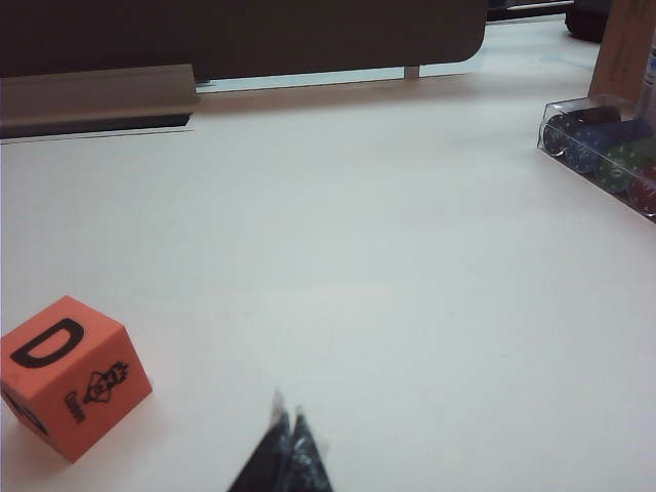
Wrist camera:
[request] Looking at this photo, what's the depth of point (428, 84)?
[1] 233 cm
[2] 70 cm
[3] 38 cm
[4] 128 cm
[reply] 2
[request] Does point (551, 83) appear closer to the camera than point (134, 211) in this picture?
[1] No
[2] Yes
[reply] 1
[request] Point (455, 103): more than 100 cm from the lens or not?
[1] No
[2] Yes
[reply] 1
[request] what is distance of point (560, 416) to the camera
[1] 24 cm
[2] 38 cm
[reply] 1
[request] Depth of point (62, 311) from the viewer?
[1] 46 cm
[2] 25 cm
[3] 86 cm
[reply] 2
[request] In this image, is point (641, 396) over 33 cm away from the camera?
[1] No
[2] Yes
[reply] 1
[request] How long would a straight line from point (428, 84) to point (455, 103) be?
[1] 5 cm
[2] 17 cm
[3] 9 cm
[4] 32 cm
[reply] 3
